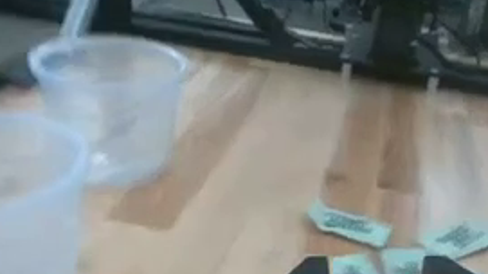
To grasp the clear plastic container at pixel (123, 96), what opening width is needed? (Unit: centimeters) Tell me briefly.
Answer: Maybe 8.5 centimeters.
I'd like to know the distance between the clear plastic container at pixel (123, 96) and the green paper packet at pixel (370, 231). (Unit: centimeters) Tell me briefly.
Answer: That's roughly 19.0 centimeters.
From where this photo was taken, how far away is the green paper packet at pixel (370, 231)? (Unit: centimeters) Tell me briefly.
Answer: 41.4 centimeters, roughly.
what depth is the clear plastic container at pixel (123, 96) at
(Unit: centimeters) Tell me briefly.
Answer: Roughly 37.9 centimeters from the viewpoint.
